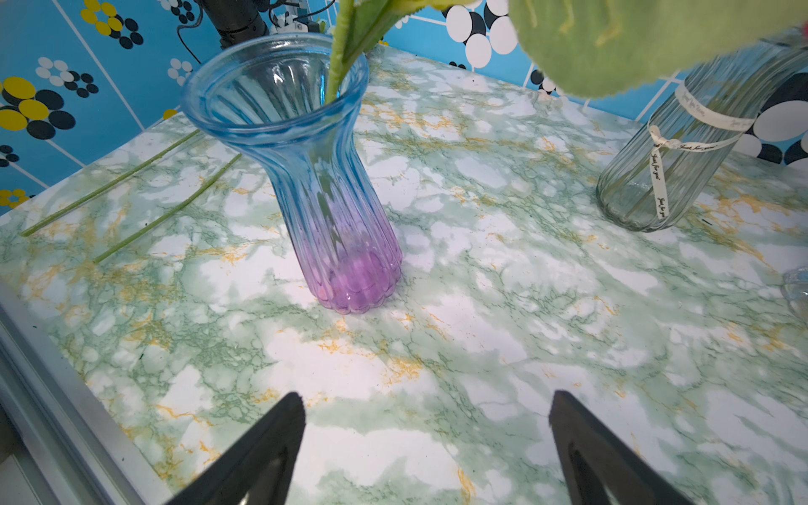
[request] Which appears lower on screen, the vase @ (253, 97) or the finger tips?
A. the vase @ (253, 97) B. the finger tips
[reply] B
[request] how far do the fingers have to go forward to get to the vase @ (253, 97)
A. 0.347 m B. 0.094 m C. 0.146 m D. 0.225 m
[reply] C
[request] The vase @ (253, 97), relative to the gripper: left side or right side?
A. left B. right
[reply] A
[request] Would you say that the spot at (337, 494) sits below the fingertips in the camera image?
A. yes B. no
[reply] A
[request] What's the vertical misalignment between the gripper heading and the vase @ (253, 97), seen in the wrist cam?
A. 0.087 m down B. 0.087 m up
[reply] B
